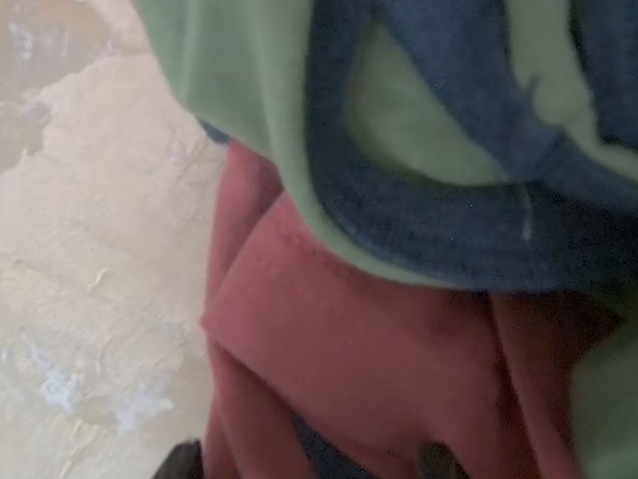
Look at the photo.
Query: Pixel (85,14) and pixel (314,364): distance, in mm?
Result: 104 millimetres
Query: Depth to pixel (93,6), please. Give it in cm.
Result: 12.9 centimetres
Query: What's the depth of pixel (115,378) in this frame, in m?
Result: 0.124 metres
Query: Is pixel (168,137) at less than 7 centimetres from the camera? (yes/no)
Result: no
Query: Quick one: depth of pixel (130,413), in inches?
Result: 4.8 inches
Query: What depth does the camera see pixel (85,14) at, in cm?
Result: 12.9 centimetres
